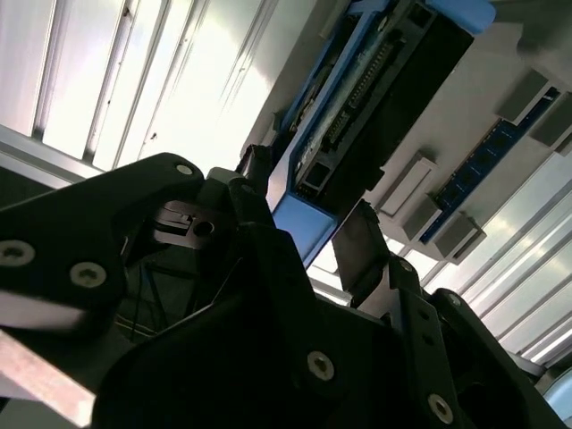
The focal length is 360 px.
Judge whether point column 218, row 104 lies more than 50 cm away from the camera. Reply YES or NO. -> NO.
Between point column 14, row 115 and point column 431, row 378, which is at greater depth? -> Point column 14, row 115 sits farther back.
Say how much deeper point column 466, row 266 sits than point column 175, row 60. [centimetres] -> The gap is 8.6 cm.
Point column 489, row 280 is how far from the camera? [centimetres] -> That's 34.1 cm.
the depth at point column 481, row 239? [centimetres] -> Somewhere near 28.1 cm.
